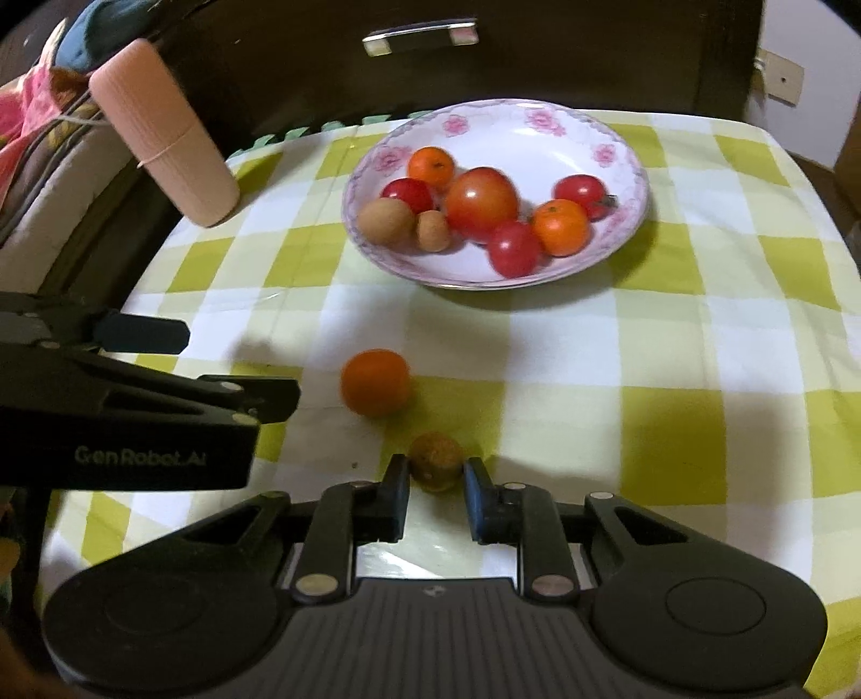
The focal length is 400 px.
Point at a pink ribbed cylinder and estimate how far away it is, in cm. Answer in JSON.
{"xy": [167, 135], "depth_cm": 21.6}
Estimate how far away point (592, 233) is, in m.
0.205
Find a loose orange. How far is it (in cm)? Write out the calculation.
Position in the image: (375, 382)
Opposite edges: (341, 396), (410, 372)
Size in the image = sqrt((410 - 341)^2 + (396 - 372)^2) = 73 px
Real size: about 3.6 cm
Depth = focal length * real size / size in the image = 400 * 3.6 / 73 = 19.7 cm
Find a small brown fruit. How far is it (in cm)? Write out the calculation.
Position in the image: (436, 461)
Opposite edges: (426, 491), (443, 433)
Size in the image = sqrt((443 - 426)^2 + (491 - 433)^2) = 60 px
Real size: about 2.3 cm
Depth = focal length * real size / size in the image = 400 * 2.3 / 60 = 15.3 cm
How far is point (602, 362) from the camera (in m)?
0.188
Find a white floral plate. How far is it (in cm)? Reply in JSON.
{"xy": [538, 135], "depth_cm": 24.9}
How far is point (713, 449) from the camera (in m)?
0.155
